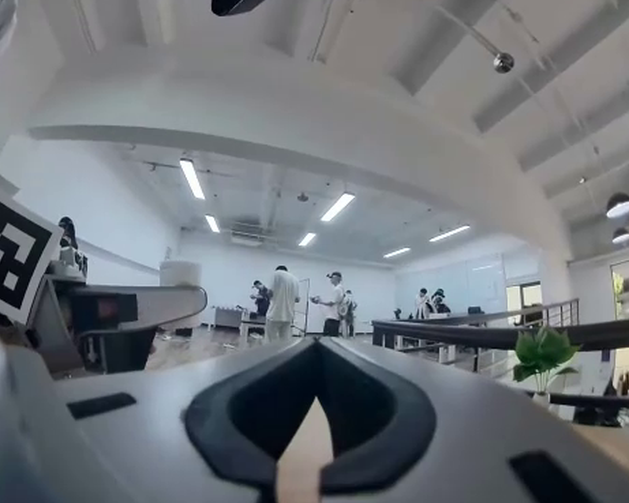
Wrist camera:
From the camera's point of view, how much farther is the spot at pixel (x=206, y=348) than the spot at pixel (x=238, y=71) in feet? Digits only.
6.1
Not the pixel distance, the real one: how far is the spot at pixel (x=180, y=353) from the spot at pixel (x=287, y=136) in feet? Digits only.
11.0
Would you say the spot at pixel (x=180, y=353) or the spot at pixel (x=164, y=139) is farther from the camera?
spot at pixel (x=180, y=353)
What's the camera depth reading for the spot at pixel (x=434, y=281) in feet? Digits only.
15.8
